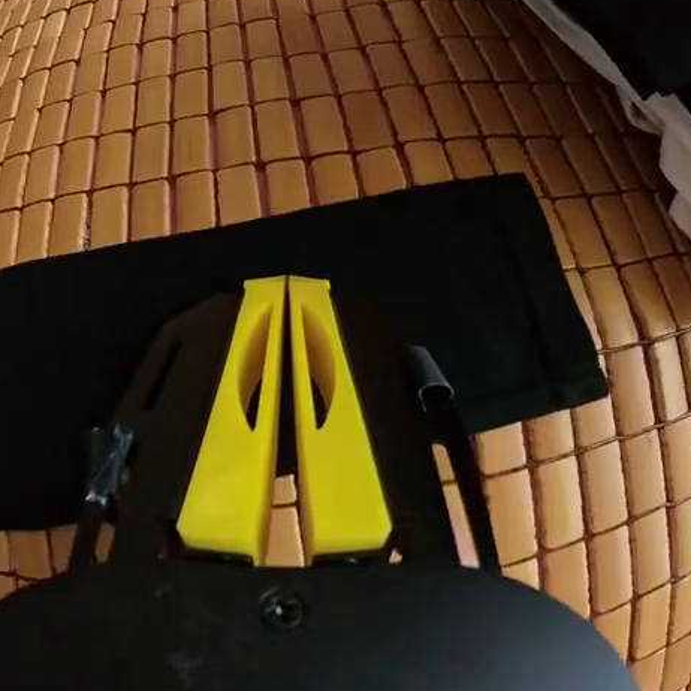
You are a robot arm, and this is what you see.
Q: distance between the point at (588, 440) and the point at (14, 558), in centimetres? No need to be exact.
28 cm
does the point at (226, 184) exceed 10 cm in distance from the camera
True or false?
true
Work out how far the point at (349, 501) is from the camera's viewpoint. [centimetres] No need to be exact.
7 cm
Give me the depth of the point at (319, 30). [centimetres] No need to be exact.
22 cm
